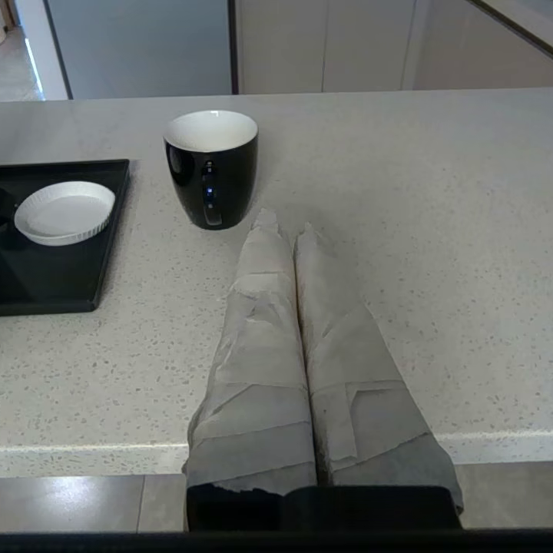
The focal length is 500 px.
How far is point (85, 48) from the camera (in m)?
1.75
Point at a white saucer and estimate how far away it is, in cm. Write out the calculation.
Location: (64, 213)
Edges: (14, 224), (112, 203)
Apparent size = √((112 − 14)² + (224 − 203)²) = 100 px
True size ≈ 9.9 cm
Distance from the camera = focal length × true size ÷ apparent size = 500 × 9.9 ÷ 100 = 49.5 cm
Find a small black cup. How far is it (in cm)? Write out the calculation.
Location: (210, 137)
Edges: (210, 110), (210, 229)
Apparent size = 229 − 110 = 119 px
True size ≈ 12.2 cm
Distance from the camera = focal length × true size ÷ apparent size = 500 × 12.2 ÷ 119 = 51.3 cm
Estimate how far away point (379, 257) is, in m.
0.47
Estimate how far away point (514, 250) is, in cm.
47.2
